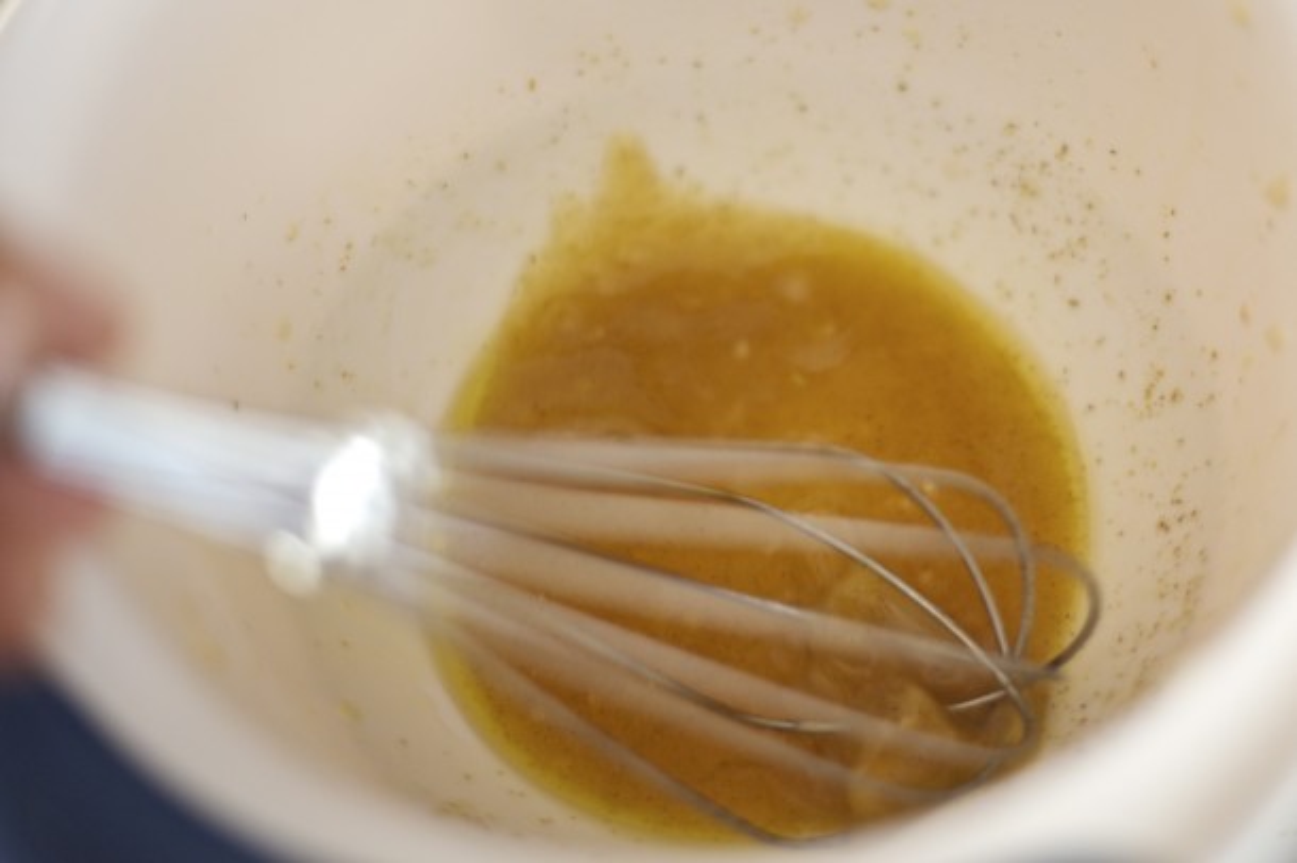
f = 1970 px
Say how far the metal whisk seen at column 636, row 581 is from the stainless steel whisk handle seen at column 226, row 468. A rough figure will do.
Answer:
roughly 9 centimetres
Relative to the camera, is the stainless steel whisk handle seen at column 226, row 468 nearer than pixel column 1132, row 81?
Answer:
yep
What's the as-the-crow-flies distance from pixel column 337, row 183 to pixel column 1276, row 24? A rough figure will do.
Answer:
roughly 14 centimetres
